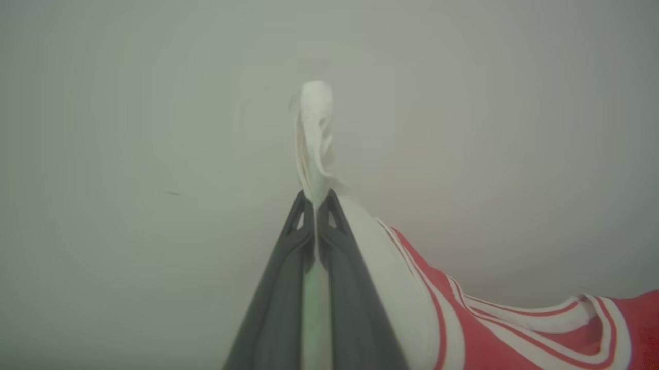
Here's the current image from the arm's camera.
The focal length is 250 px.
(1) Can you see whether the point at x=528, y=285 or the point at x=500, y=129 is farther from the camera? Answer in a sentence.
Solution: The point at x=528, y=285 is the farther one.
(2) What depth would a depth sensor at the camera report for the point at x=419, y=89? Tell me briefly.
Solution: About 0.21 m.
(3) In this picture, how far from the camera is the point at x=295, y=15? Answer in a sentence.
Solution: The depth is 0.19 m.
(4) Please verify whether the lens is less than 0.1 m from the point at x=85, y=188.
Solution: no
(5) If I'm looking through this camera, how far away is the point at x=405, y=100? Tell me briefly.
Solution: About 0.21 m from the camera.
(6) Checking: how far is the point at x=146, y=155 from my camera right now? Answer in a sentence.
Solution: It's roughly 0.23 m from the lens.
